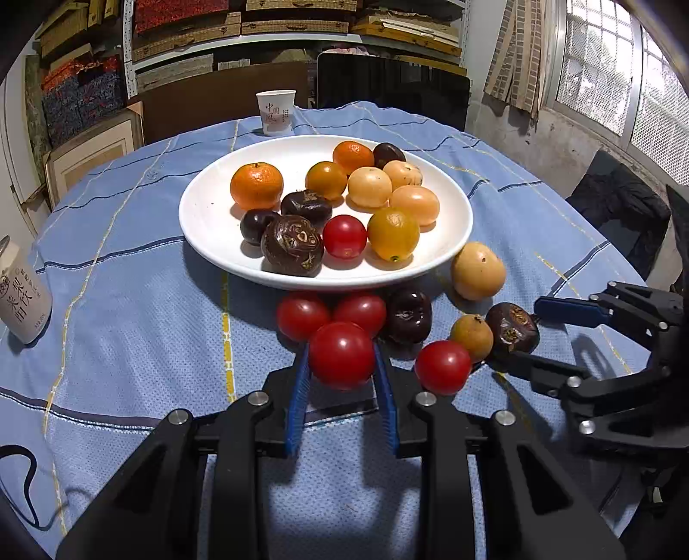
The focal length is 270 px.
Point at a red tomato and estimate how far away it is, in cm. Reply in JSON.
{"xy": [340, 349], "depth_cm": 10.5}
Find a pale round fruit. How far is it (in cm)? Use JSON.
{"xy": [479, 273], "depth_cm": 15.6}
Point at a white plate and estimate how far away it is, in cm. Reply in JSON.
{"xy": [209, 220], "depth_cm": 20.1}
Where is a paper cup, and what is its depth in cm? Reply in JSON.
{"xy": [276, 106], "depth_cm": 37.4}
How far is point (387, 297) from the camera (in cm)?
14.6
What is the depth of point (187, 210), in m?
0.181
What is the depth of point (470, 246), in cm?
16.5
